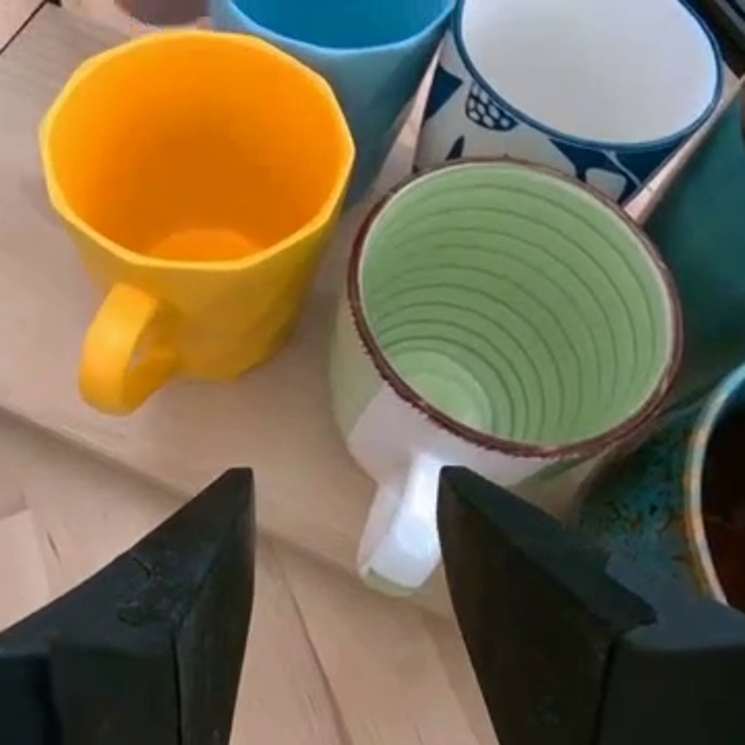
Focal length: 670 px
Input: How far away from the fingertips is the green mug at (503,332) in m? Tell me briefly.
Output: The gap is 0.147 metres.
